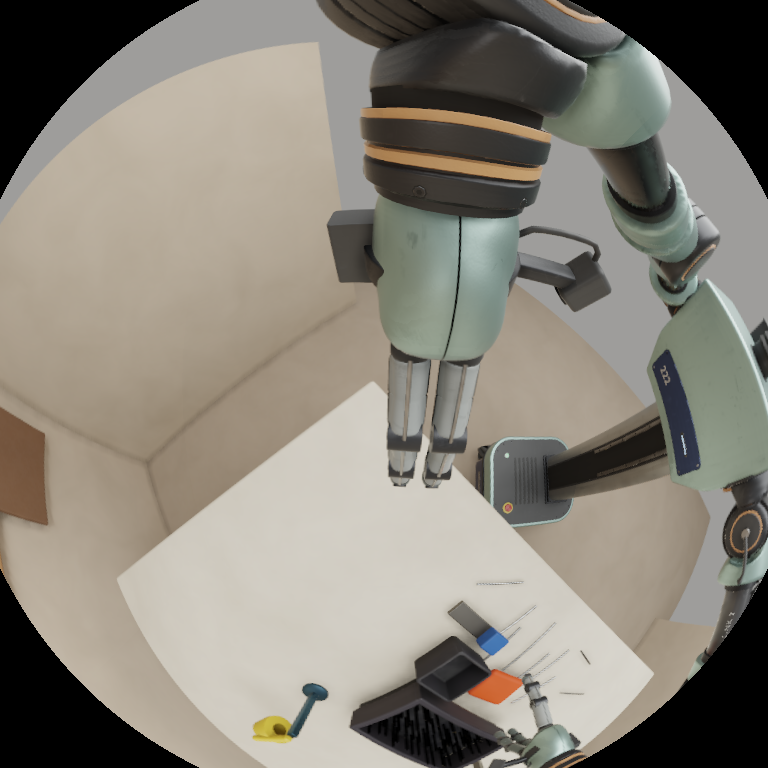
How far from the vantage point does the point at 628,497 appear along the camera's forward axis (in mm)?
1036

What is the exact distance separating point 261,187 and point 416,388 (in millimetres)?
1223

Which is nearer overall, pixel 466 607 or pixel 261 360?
pixel 466 607

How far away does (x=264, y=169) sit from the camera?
73.5cm

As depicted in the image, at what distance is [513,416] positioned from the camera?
4.485 ft

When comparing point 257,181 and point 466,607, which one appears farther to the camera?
point 257,181

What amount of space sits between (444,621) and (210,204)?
1.554 meters

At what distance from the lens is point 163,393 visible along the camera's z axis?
44.07 inches

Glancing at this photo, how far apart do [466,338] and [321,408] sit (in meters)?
1.423

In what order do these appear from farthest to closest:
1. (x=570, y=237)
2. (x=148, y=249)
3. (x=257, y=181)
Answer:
1. (x=257, y=181)
2. (x=148, y=249)
3. (x=570, y=237)

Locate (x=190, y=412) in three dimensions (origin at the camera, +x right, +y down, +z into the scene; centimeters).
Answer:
(-129.3, 19.0, 137.0)

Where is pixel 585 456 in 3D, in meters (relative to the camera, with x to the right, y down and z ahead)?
(0.735, 0.264, 0.708)

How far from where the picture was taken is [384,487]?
54.5 cm

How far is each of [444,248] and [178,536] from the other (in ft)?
2.821

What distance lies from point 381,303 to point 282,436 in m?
1.440

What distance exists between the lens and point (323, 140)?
772 millimetres

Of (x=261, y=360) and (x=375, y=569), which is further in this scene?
(x=261, y=360)

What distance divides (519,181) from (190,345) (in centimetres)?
150.8

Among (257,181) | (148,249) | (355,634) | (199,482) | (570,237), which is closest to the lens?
(570,237)

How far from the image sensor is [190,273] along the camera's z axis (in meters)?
0.851

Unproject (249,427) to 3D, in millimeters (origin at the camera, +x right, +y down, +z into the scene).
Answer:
(-816, 264, 1396)

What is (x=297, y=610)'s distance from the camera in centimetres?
40.4

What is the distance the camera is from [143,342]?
0.855 meters
